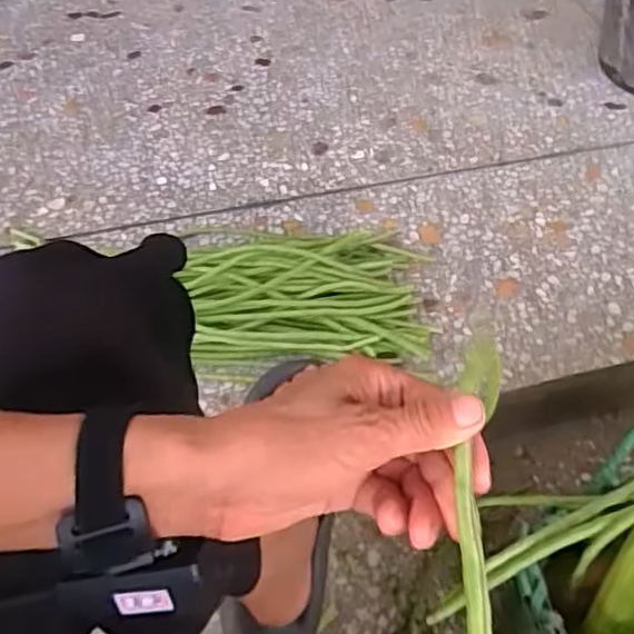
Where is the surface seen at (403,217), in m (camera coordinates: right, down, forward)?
(0.121, -0.145, 0.908)

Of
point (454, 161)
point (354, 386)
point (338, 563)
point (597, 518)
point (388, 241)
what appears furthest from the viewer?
point (454, 161)

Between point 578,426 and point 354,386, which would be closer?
point 354,386

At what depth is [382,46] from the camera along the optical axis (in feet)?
3.699

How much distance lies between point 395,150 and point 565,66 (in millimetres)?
377

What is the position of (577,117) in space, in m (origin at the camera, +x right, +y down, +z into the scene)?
(0.421, -0.324, 1.009)

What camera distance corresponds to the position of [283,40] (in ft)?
3.761

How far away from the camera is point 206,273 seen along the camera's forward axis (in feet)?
2.559

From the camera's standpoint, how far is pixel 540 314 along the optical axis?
2.677 ft

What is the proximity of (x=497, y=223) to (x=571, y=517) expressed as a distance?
0.427 metres

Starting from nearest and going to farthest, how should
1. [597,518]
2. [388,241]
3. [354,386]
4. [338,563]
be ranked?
1. [354,386]
2. [597,518]
3. [338,563]
4. [388,241]

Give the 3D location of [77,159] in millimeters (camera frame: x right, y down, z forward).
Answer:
(-358, -243, 982)

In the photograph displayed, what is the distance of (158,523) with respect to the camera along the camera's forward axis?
309 mm

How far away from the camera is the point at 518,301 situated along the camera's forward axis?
2.713 ft

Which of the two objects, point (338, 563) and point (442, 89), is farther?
point (442, 89)

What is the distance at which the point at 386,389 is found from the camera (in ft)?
1.061

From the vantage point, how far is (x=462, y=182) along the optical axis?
0.938 meters

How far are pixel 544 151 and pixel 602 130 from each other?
0.357ft

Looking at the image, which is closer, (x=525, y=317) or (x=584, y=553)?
(x=584, y=553)

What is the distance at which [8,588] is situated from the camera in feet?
1.181

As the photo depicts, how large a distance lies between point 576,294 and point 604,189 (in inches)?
7.76

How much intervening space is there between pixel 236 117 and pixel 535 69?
52.3 centimetres

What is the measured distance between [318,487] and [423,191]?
0.699 m
